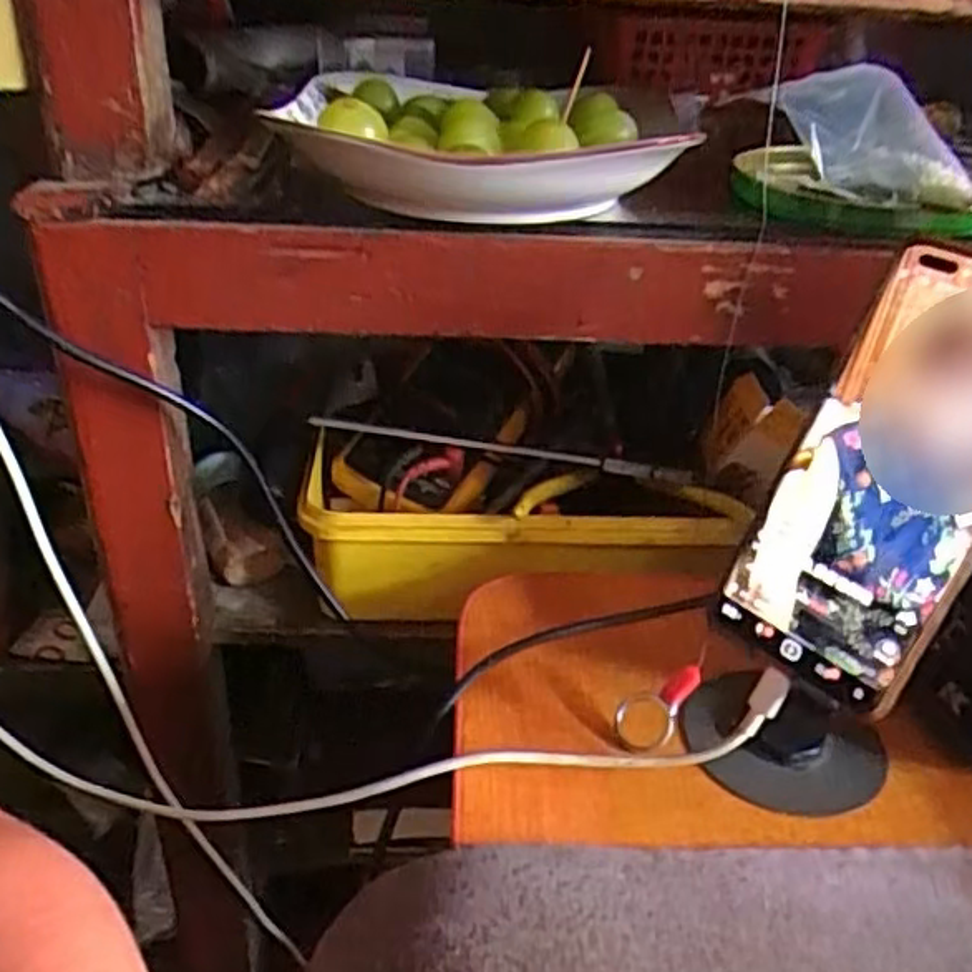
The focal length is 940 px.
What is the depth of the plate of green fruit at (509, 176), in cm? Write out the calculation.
Edge pixels: (259, 112), (695, 147)
Actual span ≈ 20.9 cm
Span in the image = √((695 - 259)² + (147 - 112)²) = 437 px
Distance = focal length · actual span / span in the image = 940 · 20.9 / 437 = 45.0 cm
